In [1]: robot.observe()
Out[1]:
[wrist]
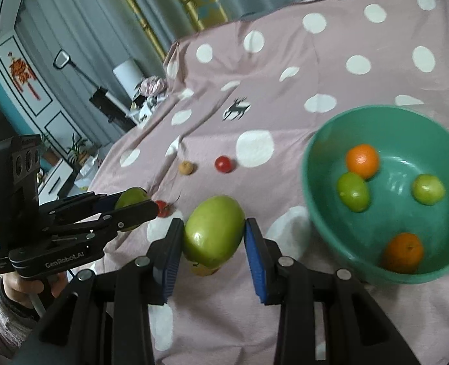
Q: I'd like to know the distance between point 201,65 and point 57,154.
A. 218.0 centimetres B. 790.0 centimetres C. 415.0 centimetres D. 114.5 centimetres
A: A
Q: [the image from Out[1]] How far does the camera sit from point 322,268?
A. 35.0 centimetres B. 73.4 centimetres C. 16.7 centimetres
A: C
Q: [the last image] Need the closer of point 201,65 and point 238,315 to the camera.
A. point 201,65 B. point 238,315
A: B
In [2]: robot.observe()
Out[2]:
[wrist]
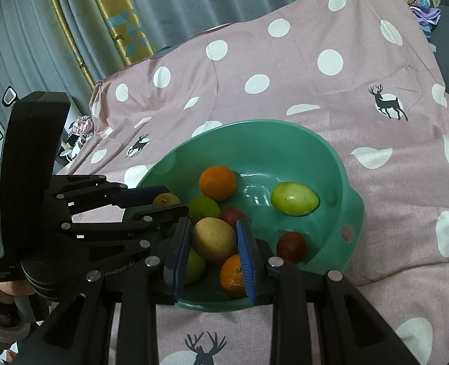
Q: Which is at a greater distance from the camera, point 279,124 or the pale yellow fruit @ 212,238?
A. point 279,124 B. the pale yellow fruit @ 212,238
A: A
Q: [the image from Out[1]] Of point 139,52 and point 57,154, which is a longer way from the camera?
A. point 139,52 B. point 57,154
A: B
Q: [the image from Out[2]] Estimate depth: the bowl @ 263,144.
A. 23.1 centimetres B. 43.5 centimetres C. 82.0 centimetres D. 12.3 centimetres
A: A
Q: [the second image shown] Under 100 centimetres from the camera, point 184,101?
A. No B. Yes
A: B
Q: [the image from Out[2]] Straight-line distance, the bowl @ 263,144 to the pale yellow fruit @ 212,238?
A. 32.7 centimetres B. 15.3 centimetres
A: B
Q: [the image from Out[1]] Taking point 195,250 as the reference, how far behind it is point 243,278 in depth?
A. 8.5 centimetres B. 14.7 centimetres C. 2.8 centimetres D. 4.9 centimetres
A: A
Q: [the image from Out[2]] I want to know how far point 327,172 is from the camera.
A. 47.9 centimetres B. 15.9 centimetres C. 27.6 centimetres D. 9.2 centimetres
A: B
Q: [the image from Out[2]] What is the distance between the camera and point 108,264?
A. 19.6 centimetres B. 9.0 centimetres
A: B
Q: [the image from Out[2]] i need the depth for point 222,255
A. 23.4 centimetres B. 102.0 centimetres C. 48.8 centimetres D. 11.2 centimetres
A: D
